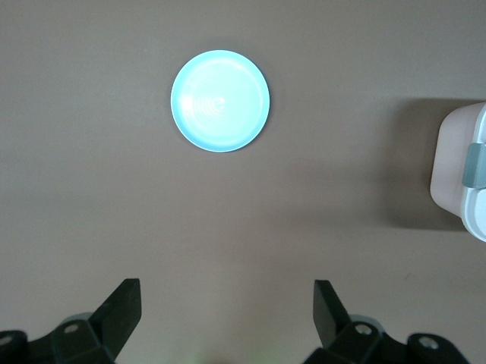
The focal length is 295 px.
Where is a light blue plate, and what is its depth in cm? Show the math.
Position in the image: (219, 102)
Edge pixels: (220, 50), (220, 152)
Span in pixels = 152 - 50 = 102 px
Actual span ≈ 18.6 cm
Depth = focal length × actual span / span in pixels = 295 × 18.6 / 102 = 53.8 cm
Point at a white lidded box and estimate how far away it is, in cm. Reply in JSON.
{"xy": [463, 170], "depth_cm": 46.3}
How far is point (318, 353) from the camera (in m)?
0.086
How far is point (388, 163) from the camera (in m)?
0.577
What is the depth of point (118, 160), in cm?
59.3
